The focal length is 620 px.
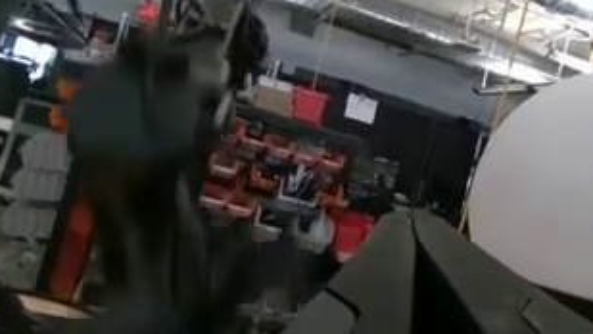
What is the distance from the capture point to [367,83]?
474.7 cm

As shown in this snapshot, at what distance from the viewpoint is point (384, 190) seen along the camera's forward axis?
175.42 inches

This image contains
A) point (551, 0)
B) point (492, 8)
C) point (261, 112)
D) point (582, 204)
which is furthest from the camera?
point (492, 8)

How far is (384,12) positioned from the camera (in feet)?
15.368

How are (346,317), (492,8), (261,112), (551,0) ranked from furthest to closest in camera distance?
(492,8) → (551,0) → (261,112) → (346,317)

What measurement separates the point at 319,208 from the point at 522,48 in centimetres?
309.5

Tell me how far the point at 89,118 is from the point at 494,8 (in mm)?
4749

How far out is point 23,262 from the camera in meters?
2.585

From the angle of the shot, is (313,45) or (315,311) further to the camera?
(313,45)

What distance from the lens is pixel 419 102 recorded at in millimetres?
4841

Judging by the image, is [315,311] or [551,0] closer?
[315,311]

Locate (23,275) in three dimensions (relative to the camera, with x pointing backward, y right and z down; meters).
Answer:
(-2.567, -1.068, 0.424)

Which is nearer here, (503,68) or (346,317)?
(346,317)

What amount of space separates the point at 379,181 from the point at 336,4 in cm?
138.5

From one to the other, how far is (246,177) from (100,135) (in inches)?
78.05

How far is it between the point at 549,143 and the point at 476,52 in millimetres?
4773

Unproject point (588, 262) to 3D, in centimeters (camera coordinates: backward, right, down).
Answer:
(-32.5, 15.8, 5.1)

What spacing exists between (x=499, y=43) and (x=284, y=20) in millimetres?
1679

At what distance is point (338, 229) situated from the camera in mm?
2408

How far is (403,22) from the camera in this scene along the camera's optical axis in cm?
467.8

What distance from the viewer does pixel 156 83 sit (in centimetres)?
31.5

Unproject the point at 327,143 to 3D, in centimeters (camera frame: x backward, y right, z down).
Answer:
(-232.7, 12.1, -9.2)

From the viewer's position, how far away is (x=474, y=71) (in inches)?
192.27
